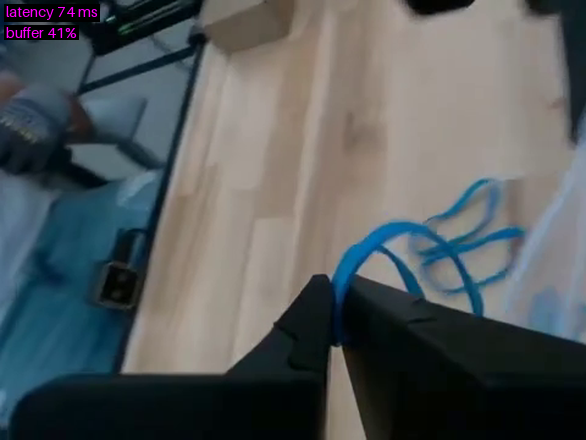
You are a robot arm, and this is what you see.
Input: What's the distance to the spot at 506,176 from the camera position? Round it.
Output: about 29cm
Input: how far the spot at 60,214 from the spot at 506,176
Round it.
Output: about 69cm
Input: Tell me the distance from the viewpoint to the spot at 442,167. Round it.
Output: about 32cm
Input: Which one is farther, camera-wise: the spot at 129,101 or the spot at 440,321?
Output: the spot at 129,101
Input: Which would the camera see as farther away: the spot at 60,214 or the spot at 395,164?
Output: the spot at 60,214
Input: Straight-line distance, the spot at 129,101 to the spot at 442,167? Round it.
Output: about 68cm
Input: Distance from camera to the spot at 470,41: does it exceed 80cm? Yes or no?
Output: no
